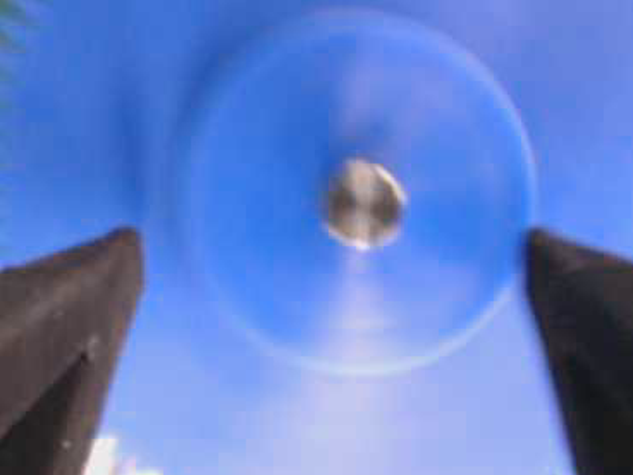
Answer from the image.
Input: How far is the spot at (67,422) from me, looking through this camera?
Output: 14 centimetres
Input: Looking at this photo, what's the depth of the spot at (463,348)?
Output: 20 centimetres
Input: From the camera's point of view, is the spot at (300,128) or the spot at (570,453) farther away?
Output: the spot at (300,128)
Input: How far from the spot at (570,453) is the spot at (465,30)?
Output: 8 centimetres
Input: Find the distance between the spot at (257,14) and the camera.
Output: 18 centimetres
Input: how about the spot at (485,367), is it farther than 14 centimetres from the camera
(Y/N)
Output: Y
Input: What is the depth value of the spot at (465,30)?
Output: 19 centimetres
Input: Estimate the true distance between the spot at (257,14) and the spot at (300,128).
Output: 2 centimetres
